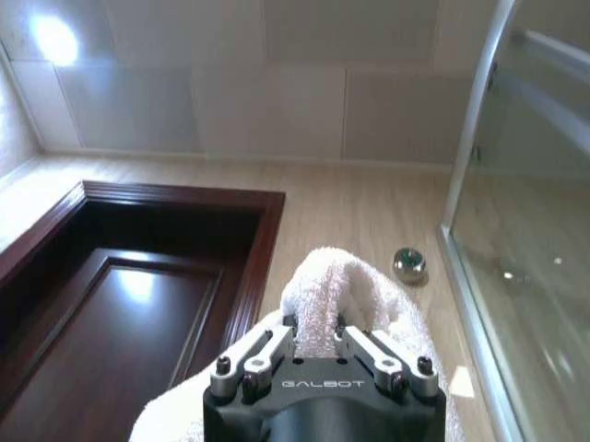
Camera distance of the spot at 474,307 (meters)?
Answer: 0.714 meters.
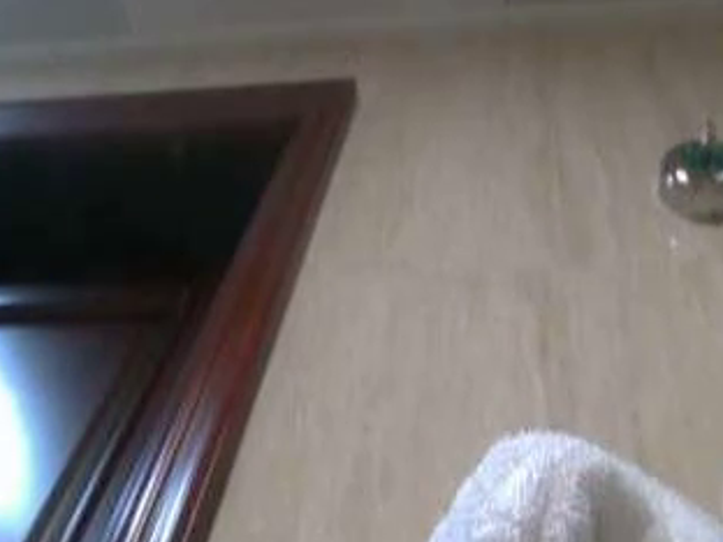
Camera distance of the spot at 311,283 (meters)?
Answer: 0.729 meters.
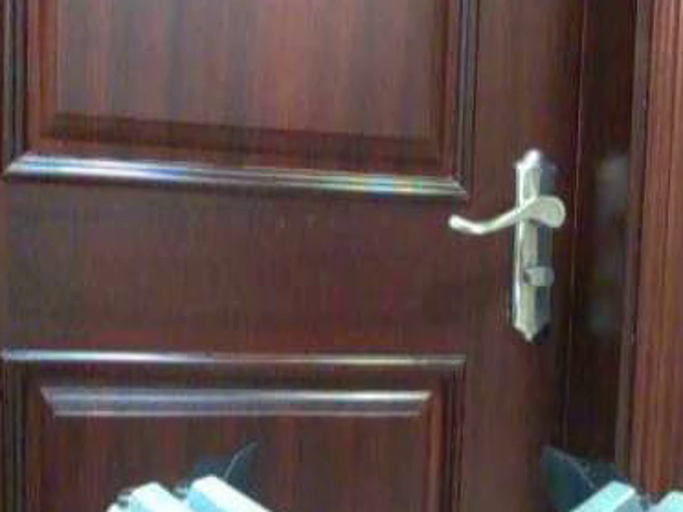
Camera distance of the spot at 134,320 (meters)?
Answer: 0.597 meters.
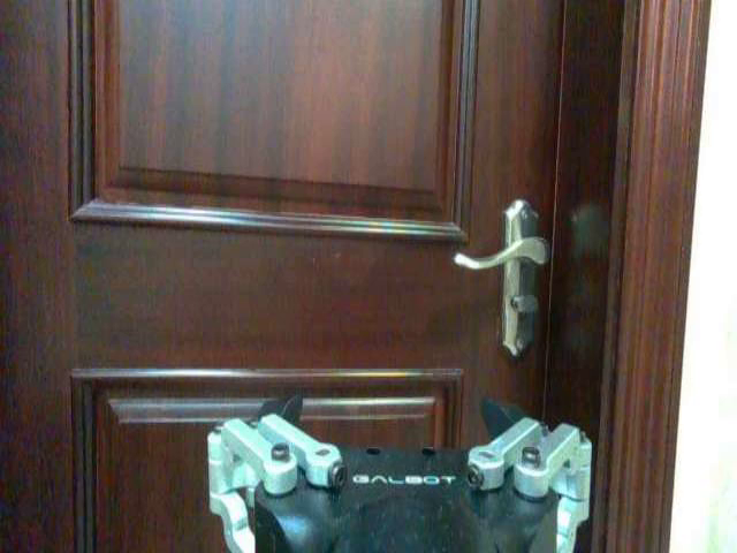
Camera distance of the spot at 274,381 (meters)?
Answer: 0.453 meters.
